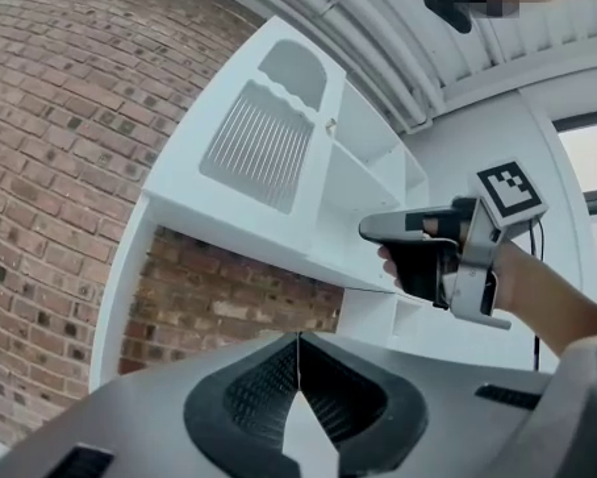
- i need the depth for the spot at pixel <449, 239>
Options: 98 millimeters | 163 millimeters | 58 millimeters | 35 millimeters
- 163 millimeters
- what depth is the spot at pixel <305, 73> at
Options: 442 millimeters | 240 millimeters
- 442 millimeters
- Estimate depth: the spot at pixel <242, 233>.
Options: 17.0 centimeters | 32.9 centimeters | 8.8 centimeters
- 32.9 centimeters
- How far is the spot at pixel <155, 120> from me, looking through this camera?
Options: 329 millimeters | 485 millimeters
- 485 millimeters
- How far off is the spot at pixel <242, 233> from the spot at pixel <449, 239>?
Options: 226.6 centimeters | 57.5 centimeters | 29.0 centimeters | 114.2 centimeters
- 29.0 centimeters
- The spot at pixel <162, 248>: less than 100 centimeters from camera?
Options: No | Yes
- Yes
